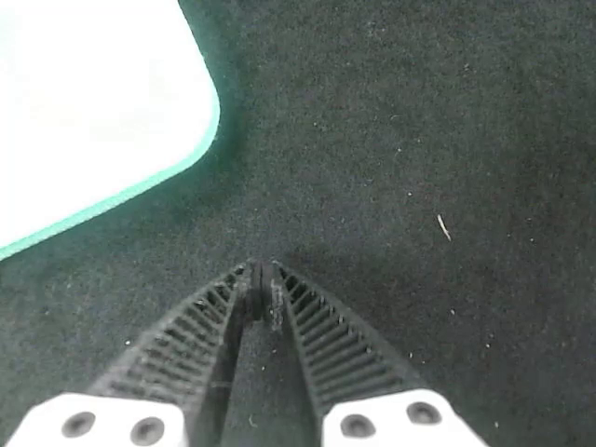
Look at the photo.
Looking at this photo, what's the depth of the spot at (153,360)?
Looks like 9 cm.
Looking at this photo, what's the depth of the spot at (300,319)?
Looks like 10 cm.
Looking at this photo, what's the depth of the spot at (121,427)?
Looks like 7 cm.
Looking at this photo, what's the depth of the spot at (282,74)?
Looks like 15 cm.
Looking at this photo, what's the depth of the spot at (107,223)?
Looks like 14 cm.
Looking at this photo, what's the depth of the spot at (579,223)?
Looks like 15 cm.
